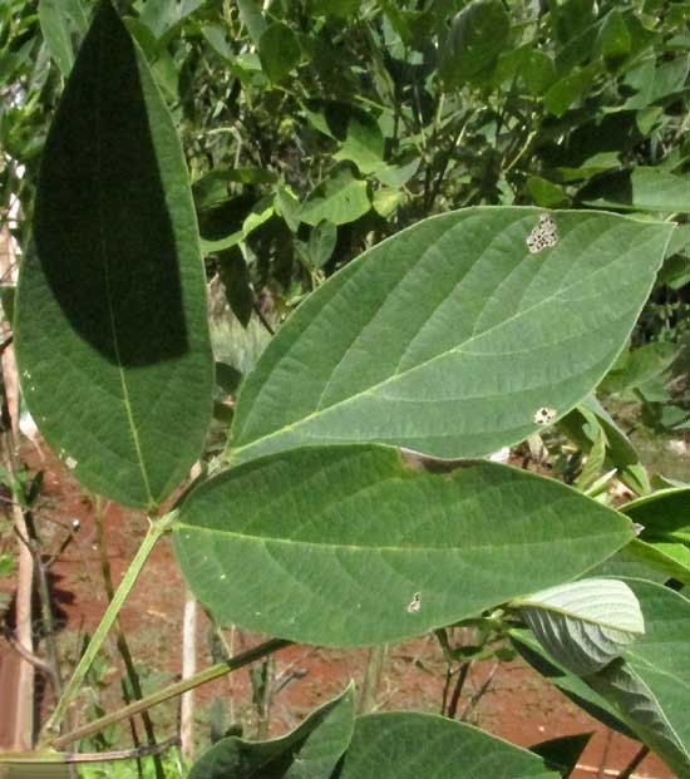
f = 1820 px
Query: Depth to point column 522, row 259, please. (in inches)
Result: It's roughly 20.2 in from the lens.
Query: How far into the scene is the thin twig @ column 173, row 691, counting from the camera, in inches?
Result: I'd estimate 19.3 in.
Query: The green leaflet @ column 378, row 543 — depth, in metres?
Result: 0.468 m, roughly.
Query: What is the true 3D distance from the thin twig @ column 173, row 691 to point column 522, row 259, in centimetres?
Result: Best guess: 15.4 cm.
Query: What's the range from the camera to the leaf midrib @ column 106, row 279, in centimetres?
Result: Roughly 49.7 cm from the viewpoint.
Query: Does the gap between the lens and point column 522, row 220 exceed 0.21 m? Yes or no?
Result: yes
